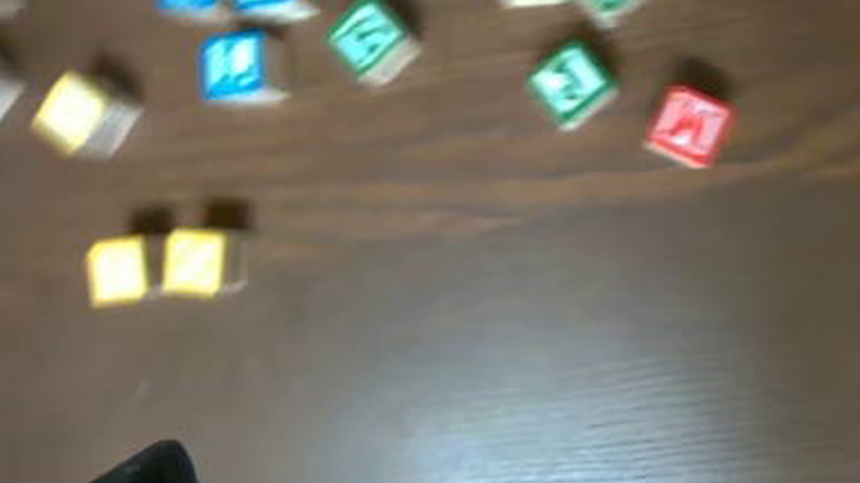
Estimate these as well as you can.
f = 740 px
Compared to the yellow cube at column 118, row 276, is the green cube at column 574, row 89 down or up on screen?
up
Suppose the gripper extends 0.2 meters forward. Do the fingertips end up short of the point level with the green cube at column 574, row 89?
yes
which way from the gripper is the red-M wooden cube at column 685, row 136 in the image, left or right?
right
